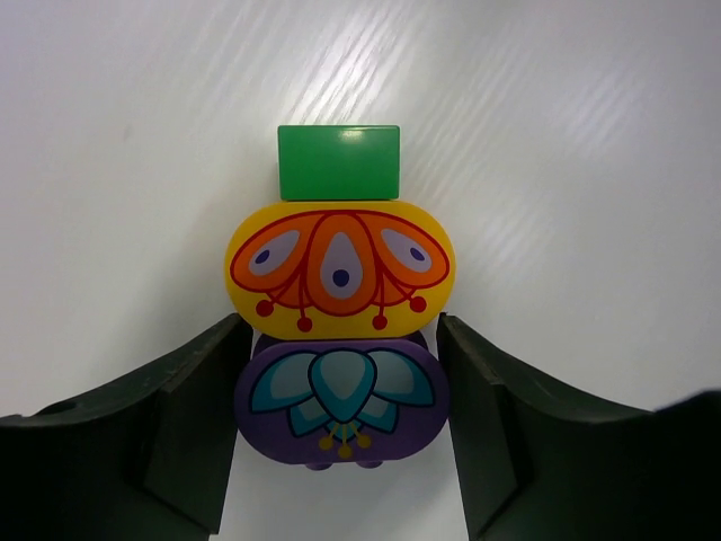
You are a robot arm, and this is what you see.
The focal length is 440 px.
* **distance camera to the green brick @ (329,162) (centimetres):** 10.3
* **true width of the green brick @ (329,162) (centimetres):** 1.7
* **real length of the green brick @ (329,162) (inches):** 1.1
